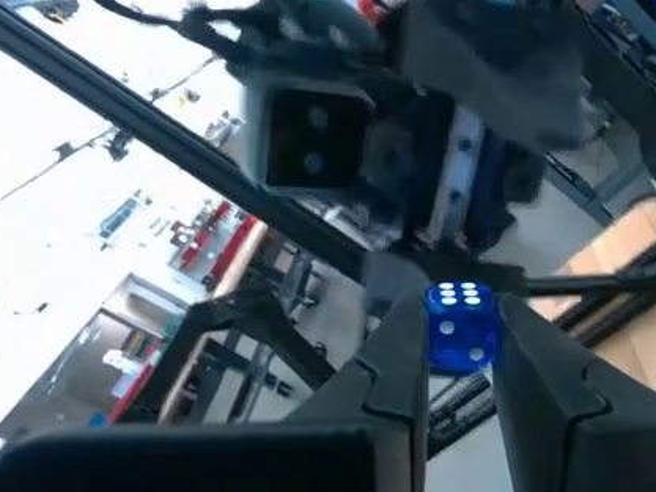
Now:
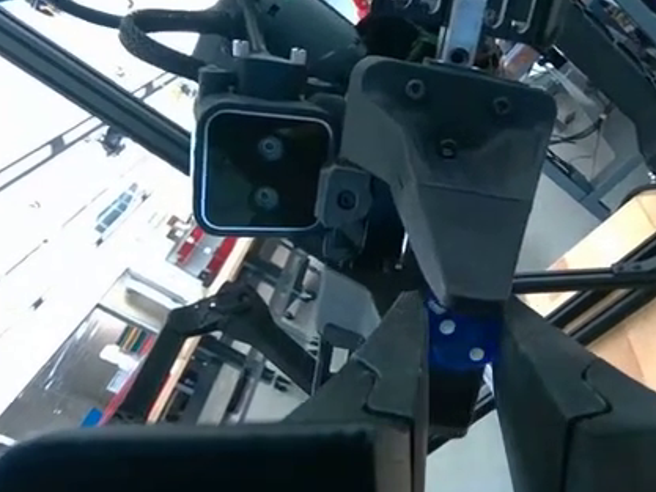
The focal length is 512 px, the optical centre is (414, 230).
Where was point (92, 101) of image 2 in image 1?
[105, 105]
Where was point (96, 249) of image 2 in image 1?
[100, 253]
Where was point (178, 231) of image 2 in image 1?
[182, 236]
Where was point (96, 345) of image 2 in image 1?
[99, 349]
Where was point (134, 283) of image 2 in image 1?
[137, 288]
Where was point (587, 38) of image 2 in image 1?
[592, 46]
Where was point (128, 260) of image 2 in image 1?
[131, 265]
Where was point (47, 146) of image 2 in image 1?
[56, 152]
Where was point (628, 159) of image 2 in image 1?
[631, 168]
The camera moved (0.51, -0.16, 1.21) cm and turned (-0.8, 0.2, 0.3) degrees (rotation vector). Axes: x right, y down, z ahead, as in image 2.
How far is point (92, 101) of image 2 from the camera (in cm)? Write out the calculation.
Match in image 1: (105, 105)
Lens distortion: small
With the camera's turn undone = (105, 105) rotated by (0.8, -0.2, -0.3) degrees = (101, 99)
Disparity in x = 101 − 92 = 9 px, too small to triangulate
Estimated depth ≈ 51.8 cm
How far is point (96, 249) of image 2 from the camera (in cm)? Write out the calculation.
Match in image 1: (100, 253)
Lens distortion: small
With the camera's turn undone = (100, 253) rotated by (0.8, -0.2, -0.3) degrees = (98, 248)
Disparity in x = 98 − 96 = 2 px, too small to triangulate
Estimated depth ≈ 488.2 cm
